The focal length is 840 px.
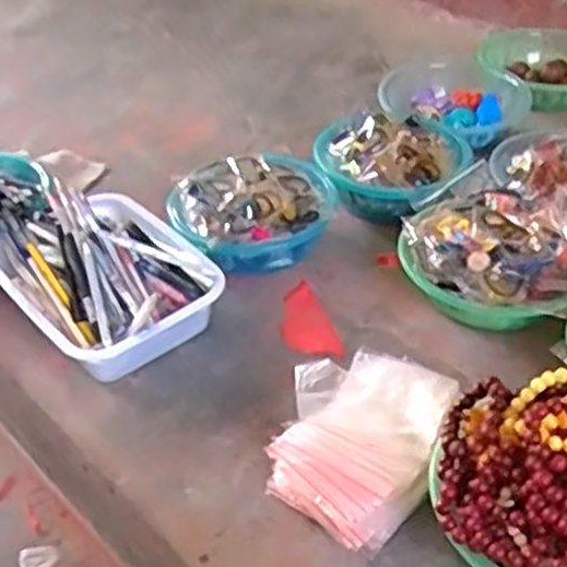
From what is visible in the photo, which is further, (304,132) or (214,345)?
(304,132)

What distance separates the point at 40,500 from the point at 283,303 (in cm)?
41.2

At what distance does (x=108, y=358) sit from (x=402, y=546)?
0.39m

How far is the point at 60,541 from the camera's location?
1066 millimetres

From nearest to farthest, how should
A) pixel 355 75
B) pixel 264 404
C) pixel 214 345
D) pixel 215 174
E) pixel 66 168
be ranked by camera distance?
pixel 264 404 < pixel 214 345 < pixel 215 174 < pixel 66 168 < pixel 355 75

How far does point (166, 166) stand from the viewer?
1401mm

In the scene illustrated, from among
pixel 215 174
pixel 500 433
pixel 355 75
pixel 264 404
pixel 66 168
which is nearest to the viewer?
pixel 500 433

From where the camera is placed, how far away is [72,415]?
0.97 meters

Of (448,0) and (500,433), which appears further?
(448,0)

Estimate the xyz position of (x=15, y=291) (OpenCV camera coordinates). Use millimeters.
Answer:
(-328, 9, 1037)

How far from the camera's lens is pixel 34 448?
111.8 cm

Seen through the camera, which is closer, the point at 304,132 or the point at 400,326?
the point at 400,326

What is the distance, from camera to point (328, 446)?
829 mm

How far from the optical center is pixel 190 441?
93.5cm

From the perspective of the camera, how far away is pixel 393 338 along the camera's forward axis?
1.04 metres

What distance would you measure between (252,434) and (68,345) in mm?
242

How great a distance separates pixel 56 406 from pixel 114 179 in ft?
1.66

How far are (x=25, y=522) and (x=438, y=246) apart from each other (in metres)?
0.64

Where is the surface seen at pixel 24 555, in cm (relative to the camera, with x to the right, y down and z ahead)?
(-32.4, 34.0, 105.2)

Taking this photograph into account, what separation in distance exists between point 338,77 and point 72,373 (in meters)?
0.87

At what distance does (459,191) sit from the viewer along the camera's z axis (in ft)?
3.60

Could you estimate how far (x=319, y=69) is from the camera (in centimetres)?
162.1

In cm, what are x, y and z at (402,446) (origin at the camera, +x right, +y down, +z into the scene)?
(12.4, 16.9, 87.0)
